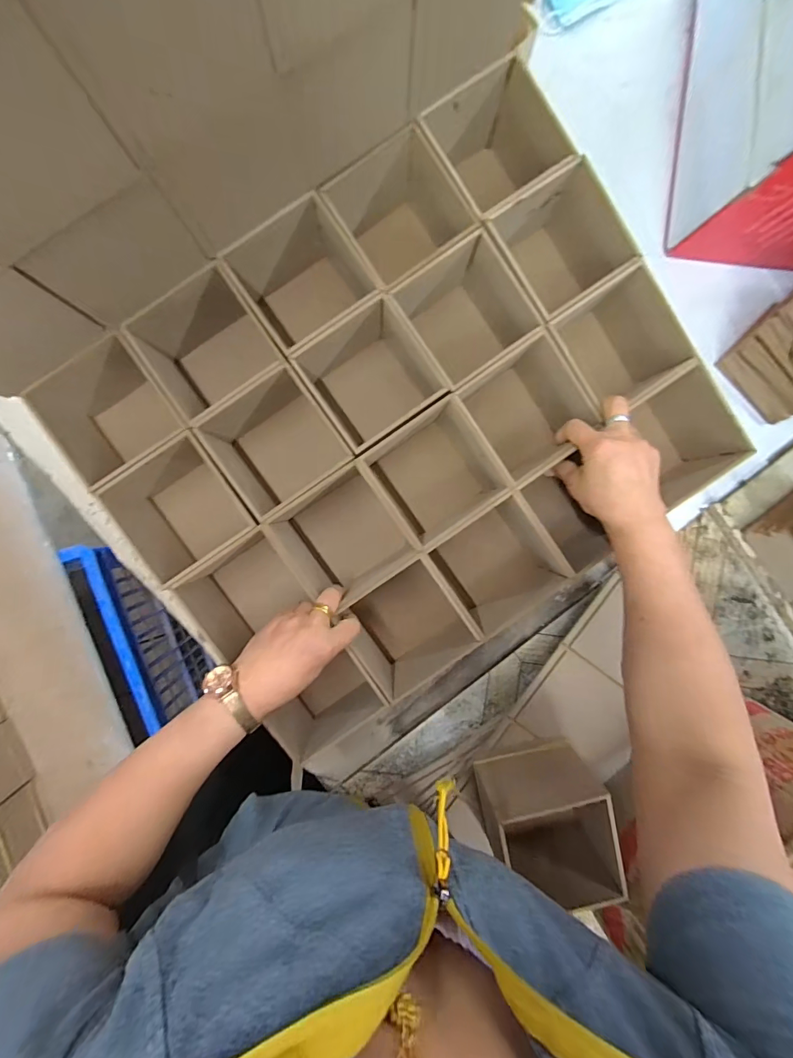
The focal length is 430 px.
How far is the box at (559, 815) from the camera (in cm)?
45.1
